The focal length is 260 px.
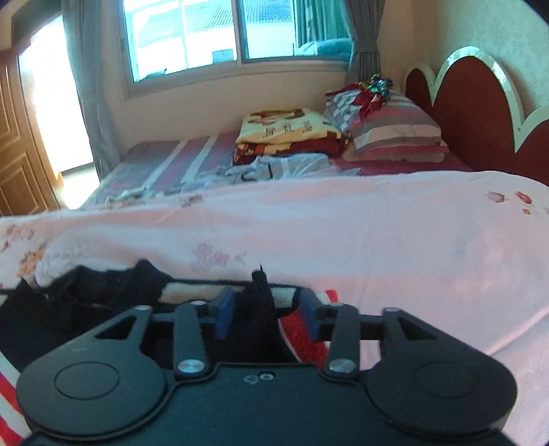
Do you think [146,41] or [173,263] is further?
[146,41]

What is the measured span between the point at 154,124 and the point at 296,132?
1106mm

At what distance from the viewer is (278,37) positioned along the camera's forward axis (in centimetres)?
178.7

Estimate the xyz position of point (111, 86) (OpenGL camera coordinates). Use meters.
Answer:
(-1.152, 1.078, -1.365)

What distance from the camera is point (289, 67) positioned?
1413 millimetres

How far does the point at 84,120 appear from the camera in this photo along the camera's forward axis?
135.9cm

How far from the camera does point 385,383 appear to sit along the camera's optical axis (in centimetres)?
4.8

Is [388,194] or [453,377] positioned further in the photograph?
[388,194]

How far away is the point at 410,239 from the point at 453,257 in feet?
0.173

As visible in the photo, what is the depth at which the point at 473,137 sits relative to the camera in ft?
2.864

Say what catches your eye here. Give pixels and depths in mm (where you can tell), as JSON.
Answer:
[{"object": "red headboard", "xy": [474, 106]}, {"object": "garment", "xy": [103, 302], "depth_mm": 199}, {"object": "crumpled light cloth", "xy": [275, 168], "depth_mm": 830}]

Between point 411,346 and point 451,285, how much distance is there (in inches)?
7.09

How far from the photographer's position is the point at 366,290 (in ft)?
0.657

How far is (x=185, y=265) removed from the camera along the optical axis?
0.240 metres

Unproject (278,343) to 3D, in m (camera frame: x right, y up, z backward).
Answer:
(0.005, -0.067, -0.149)

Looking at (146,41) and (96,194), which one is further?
(146,41)

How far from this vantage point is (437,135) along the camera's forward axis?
0.904m

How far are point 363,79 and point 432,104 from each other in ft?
1.613
